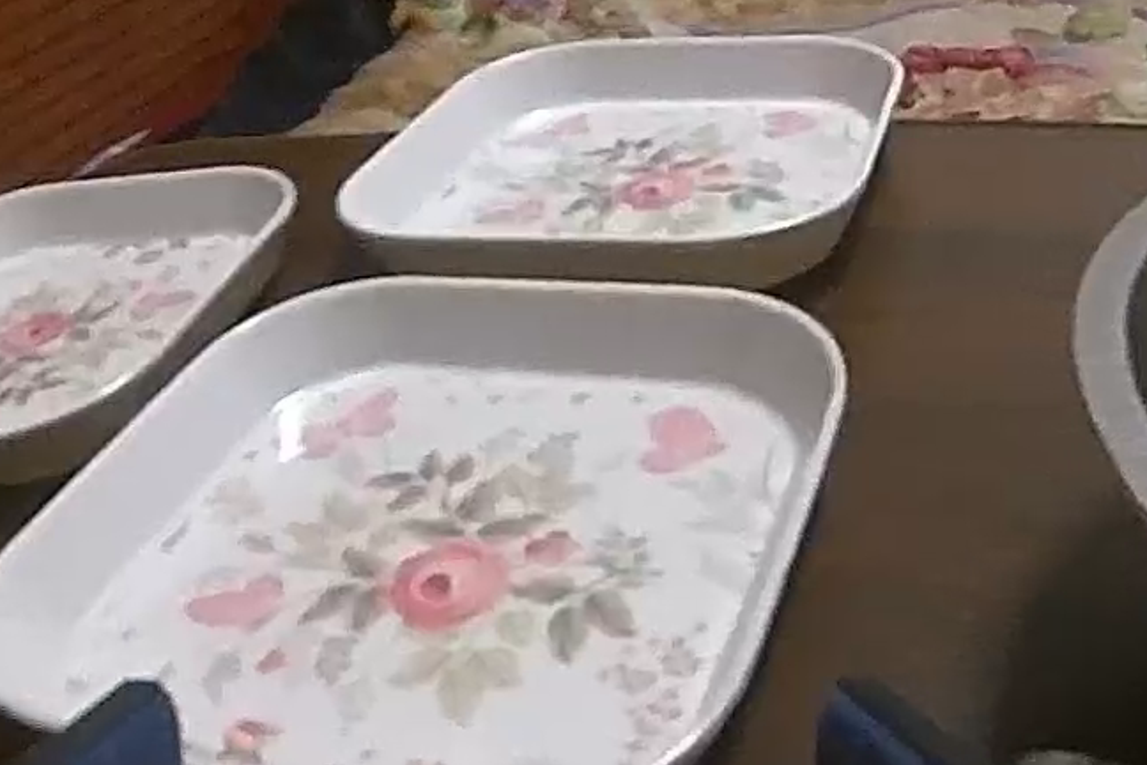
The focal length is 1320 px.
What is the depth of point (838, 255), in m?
0.33
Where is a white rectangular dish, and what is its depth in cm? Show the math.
Location: (708, 162)
Endpoints: (369, 161), (875, 161)
Span in the image = 875 - 369 = 506 px
Physical span ≈ 14.9 cm
Distance from the camera = focal length × physical span / span in the image = 1320 × 14.9 / 506 = 38.9 cm
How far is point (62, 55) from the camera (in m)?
1.10
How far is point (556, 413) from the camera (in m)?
0.28
